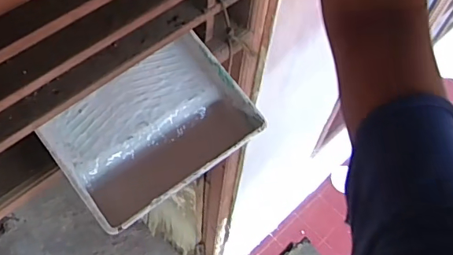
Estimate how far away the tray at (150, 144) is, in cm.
70.4
